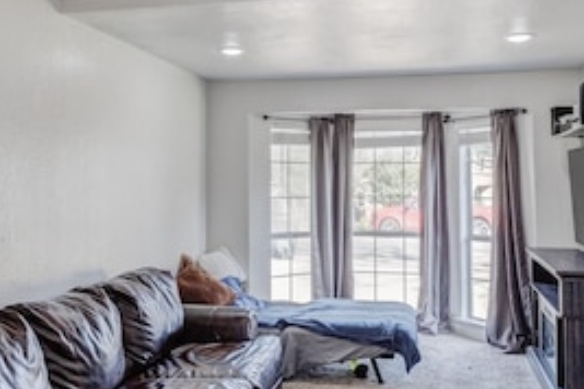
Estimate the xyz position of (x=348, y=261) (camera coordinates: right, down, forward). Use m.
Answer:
(0.51, 0.60, 5.88)

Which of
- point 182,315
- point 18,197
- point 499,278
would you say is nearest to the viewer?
point 18,197

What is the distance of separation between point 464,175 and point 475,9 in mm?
2660

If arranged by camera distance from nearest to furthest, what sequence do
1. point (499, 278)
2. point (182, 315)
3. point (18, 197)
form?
point (18, 197) < point (182, 315) < point (499, 278)

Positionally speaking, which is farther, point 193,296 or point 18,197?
point 193,296

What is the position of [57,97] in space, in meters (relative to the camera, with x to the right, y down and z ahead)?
(-1.26, -0.53, 3.36)

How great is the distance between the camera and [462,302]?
5826 mm

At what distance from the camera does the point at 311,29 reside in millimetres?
3716

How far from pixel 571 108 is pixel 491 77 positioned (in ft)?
2.38

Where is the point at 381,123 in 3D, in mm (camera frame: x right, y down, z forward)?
(835, -677, 5973)

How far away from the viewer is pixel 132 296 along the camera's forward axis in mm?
3412

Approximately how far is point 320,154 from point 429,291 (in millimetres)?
1576

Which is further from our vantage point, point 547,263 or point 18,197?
point 547,263

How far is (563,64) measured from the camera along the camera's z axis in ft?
16.6

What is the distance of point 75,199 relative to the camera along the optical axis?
11.7 ft

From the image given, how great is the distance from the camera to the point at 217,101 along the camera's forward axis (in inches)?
229

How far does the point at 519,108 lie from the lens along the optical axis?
17.4ft

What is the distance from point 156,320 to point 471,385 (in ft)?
7.12

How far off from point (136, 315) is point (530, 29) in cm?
280

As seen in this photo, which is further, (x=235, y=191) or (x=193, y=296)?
(x=235, y=191)

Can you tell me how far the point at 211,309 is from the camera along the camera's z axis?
3.93 meters

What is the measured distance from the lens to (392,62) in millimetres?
4857

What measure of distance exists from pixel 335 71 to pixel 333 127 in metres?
0.72
